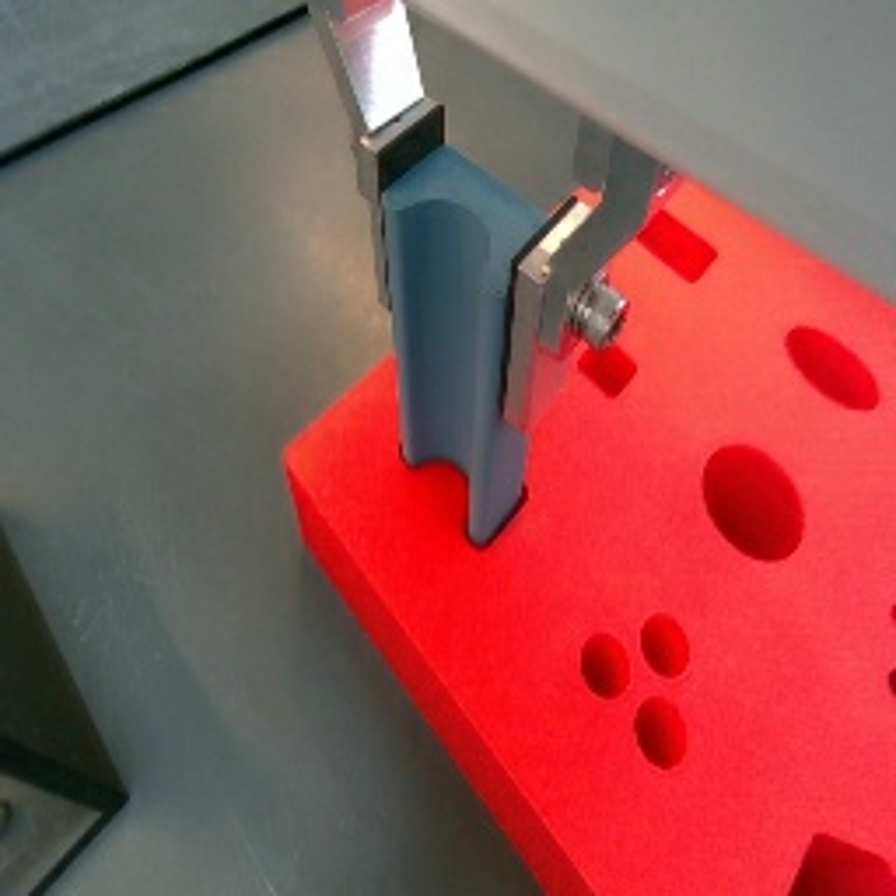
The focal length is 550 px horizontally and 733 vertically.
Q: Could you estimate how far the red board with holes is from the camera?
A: approximately 17.1 centimeters
